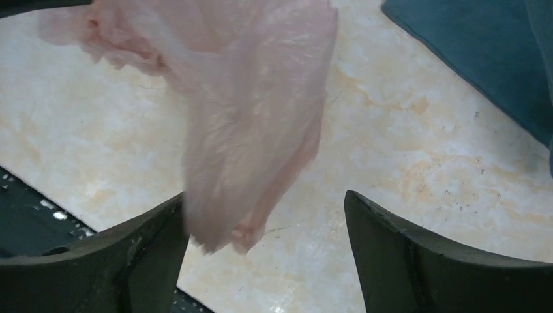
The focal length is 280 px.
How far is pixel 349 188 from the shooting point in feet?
0.894

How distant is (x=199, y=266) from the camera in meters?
0.268

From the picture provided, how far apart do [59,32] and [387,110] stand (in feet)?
1.082

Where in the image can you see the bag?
(255,130)

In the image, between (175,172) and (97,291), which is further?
(175,172)

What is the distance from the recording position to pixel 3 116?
26.9 centimetres

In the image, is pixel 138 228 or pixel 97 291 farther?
pixel 138 228

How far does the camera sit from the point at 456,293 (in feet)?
0.197

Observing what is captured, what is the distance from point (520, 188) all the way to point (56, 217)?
45.1 cm

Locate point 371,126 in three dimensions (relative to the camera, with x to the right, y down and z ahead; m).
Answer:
(0.092, -0.031, 0.274)

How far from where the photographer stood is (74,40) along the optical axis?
271 mm

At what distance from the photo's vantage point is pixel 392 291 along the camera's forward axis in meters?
0.092

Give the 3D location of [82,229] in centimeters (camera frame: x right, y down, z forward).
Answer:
(-18.5, 6.7, 26.6)

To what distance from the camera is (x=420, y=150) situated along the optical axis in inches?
10.80

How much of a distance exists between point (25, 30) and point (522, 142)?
0.499 metres

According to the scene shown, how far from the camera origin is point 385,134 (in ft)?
0.900

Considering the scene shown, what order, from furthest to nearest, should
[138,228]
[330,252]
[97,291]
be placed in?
1. [330,252]
2. [138,228]
3. [97,291]

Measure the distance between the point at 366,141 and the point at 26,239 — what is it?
33.6 centimetres
